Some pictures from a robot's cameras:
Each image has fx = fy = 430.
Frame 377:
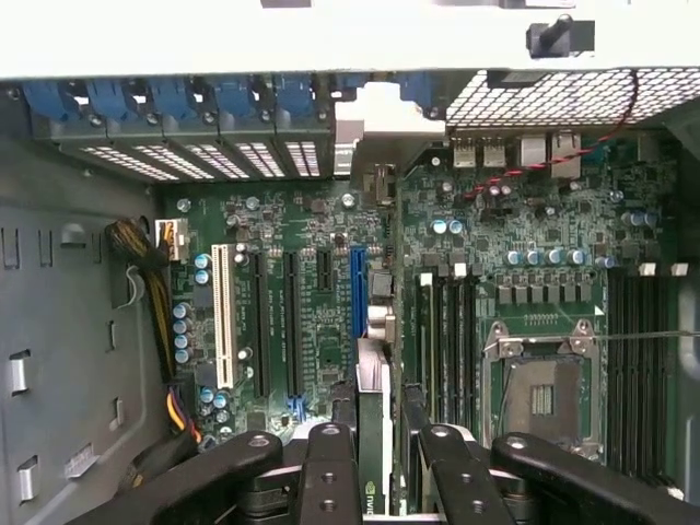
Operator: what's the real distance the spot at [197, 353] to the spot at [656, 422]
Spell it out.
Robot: Two hundred ninety-seven millimetres.
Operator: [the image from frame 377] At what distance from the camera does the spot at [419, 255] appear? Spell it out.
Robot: Two hundred sixty-eight millimetres.
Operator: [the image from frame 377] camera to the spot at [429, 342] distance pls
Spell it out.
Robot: Two hundred sixty-six millimetres.
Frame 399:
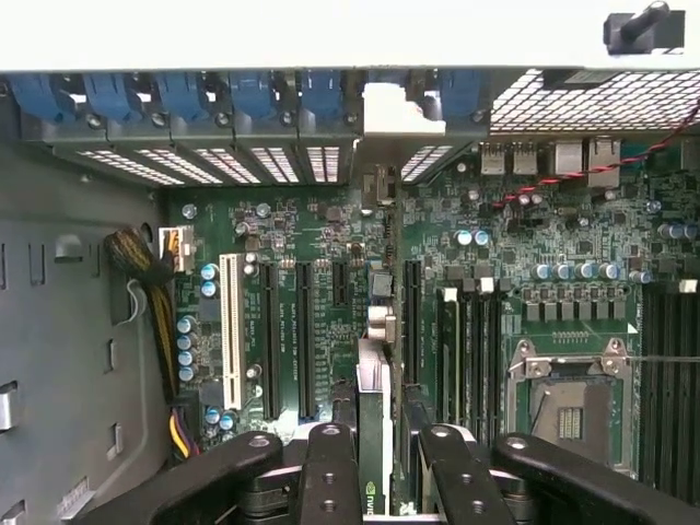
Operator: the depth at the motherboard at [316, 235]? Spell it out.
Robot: Two hundred forty-six millimetres.
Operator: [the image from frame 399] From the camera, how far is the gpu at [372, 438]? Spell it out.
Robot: One hundred thirty-seven millimetres.
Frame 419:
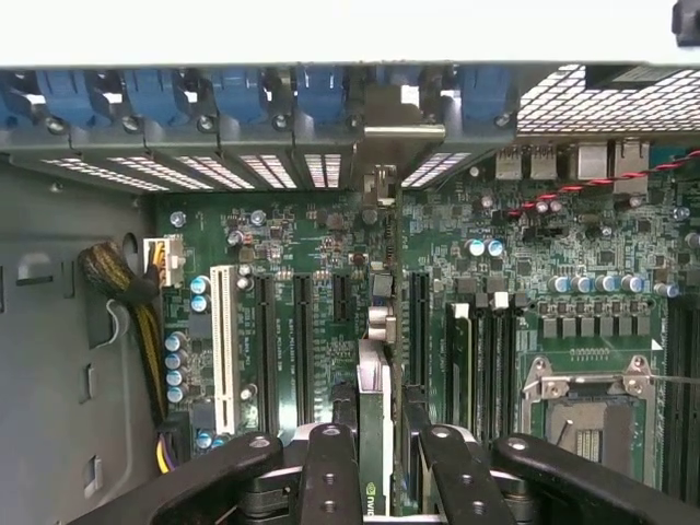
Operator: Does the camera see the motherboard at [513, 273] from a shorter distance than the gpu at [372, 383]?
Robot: No.
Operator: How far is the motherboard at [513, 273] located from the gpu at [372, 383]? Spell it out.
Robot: One hundred twenty-five millimetres.
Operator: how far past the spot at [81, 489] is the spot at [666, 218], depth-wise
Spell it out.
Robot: Sixty-seven millimetres.
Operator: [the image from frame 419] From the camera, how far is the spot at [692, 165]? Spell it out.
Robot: Two hundred twenty-five millimetres.
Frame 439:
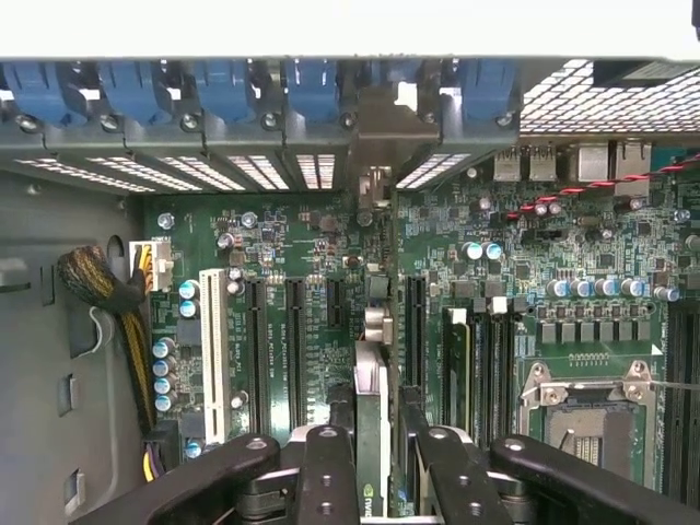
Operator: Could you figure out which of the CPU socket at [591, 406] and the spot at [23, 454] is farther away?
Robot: The CPU socket at [591, 406].
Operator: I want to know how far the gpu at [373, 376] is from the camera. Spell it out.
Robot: One hundred forty-five millimetres.
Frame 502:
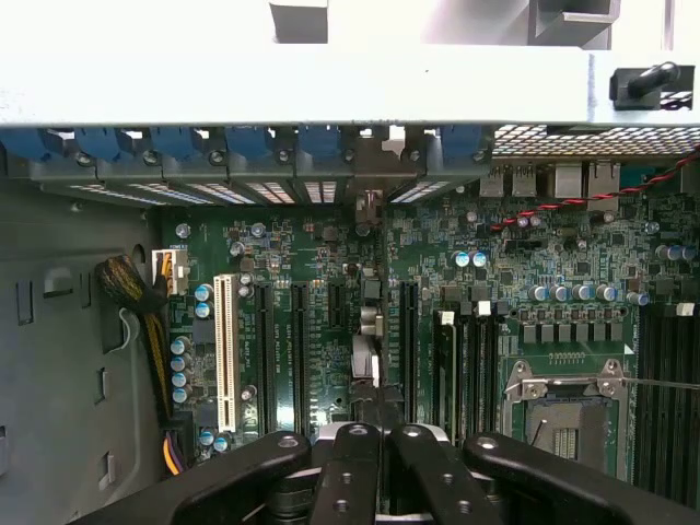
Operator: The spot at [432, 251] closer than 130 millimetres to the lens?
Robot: No.
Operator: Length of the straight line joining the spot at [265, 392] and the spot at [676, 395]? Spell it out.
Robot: Two hundred forty-six millimetres.
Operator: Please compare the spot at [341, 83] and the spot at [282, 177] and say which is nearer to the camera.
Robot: The spot at [341, 83].
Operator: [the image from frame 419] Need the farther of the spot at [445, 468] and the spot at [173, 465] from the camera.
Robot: The spot at [173, 465].
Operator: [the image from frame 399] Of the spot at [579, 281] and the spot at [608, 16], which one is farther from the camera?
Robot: The spot at [579, 281].
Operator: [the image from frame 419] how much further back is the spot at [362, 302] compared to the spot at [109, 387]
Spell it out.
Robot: Forty-one millimetres.
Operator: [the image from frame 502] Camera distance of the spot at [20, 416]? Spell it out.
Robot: One hundred thirty-seven millimetres.
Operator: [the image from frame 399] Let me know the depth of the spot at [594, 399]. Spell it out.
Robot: Two hundred fifty-three millimetres.
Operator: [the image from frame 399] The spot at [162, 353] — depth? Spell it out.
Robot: Two hundred thirty-six millimetres.
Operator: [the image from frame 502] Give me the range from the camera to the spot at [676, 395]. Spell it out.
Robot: Two hundred fifty-seven millimetres.
